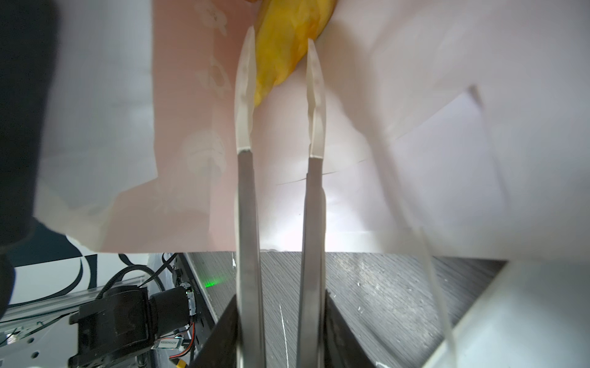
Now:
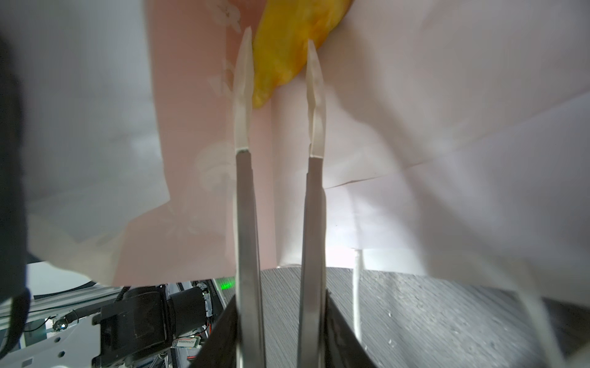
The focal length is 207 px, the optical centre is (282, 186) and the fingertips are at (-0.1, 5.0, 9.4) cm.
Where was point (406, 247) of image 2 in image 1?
[364, 230]
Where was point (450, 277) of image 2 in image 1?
[403, 251]
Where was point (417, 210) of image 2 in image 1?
[380, 195]
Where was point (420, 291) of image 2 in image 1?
[379, 266]
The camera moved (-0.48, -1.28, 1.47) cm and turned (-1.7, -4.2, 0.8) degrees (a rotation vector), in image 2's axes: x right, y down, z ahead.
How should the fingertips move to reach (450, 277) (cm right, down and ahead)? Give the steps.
Match in image 1: (403, 251)
Lens distortion: small
Without the rotation = (403, 251) rotated by (1.7, 4.2, -0.8) degrees = (424, 245)
Disparity in y = 245 - 277 = -32 px
Pixels from centre = 245 - 186 = 59 px
Depth = (focal length * move down - pixels from centre * move ahead) / disparity = (207 * (-1.28) - 59 * 1.47) / (-32) = (-264.96 - 86.73) / (-32) = -351.69 / (-32) = 11.0 cm
Right of the camera ≈ 9.1 cm
Down from the camera ≈ 4.5 cm
From the fingertips = (right, down, depth) - fingertips = (9.1, 4.5, 11.0) - (-0.1, 5.0, 9.4) = (9.2, -0.5, 1.6) cm
Would the fingertips close on that exact spot? no
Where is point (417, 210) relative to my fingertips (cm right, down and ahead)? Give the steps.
Match in image 1: (380, 195)
Lens distortion: small
Without the rotation = (380, 195) rotated by (1.7, 4.2, -0.8) degrees = (399, 188)
Disparity in y = 188 - 210 = -22 px
Pixels from centre = 188 - 186 = 2 px
Depth = (focal length * move down - pixels from centre * move ahead) / disparity = (207 * (-1.28) - 2 * 1.47) / (-22) = (-264.96 - 2.94) / (-22) = -267.9 / (-22) = 12.2 cm
Right of the camera = (x - centre x) * depth / focal length = (417 - 282) * 12.2 / 207 = 8.0 cm
Down from the camera = (y - centre y) * depth / focal length = (210 - 186) * 12.2 / 207 = 1.4 cm
From the fingertips = (right, down, depth) - fingertips = (8.0, 1.4, 12.2) - (-0.1, 5.0, 9.4) = (8.1, -3.6, 2.8) cm
Would the fingertips close on that exact spot? no
